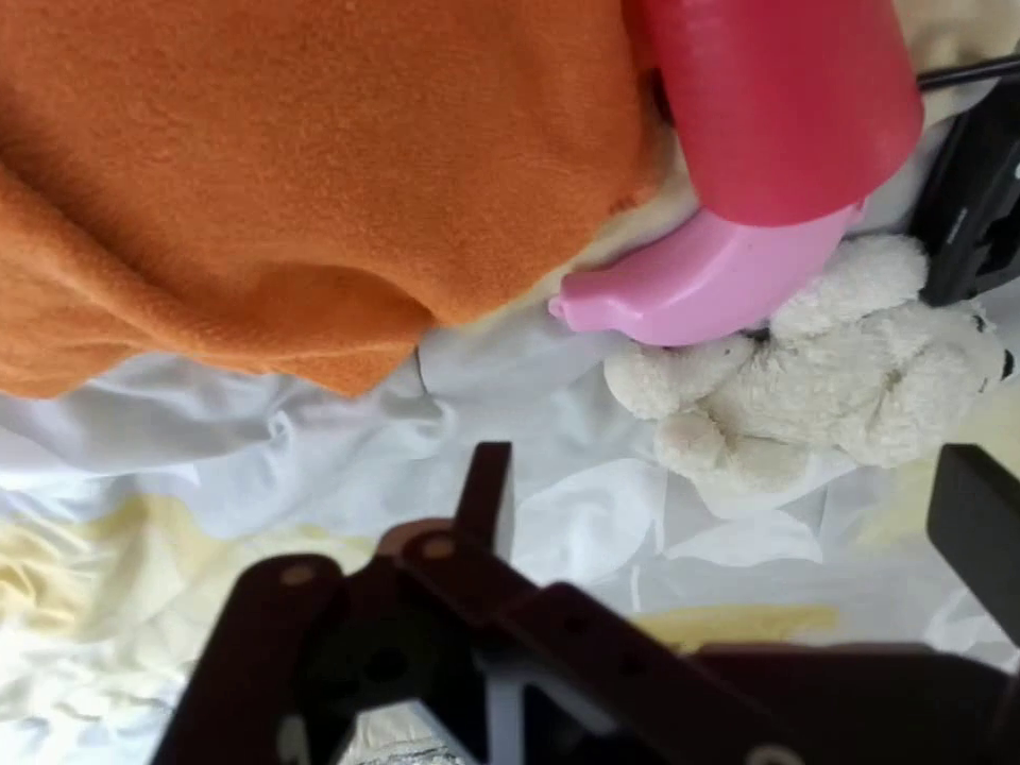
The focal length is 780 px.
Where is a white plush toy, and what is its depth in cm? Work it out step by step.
Pixel: (871, 368)
Endpoints: (658, 458), (973, 305)
Apparent span = sqrt((973 - 658)^2 + (458 - 305)^2) = 350 px
Actual span: about 17.2 cm
Distance from the camera = focal length * actual span / apparent span = 780 * 17.2 / 350 = 38.3 cm
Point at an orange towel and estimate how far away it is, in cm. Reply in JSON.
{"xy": [253, 184], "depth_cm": 18.9}
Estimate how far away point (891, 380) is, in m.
0.379
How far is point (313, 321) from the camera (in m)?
0.256
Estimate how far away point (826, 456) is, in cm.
43.9
